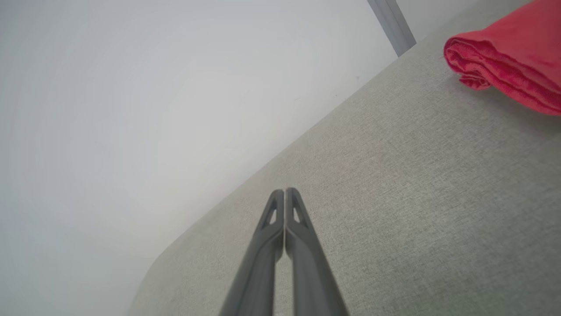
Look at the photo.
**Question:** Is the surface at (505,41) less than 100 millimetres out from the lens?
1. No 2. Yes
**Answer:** 1

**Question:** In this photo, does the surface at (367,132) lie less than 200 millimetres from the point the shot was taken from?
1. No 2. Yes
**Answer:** 1

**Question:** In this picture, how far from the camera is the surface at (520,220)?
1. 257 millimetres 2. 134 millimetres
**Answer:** 2

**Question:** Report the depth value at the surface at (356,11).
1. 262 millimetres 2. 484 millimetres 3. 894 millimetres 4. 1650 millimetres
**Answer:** 2

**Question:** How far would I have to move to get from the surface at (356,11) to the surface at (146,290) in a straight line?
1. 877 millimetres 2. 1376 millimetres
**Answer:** 1

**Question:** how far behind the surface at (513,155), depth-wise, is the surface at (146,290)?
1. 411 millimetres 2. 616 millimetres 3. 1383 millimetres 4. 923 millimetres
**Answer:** 1

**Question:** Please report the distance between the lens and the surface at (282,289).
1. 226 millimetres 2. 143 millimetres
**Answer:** 1

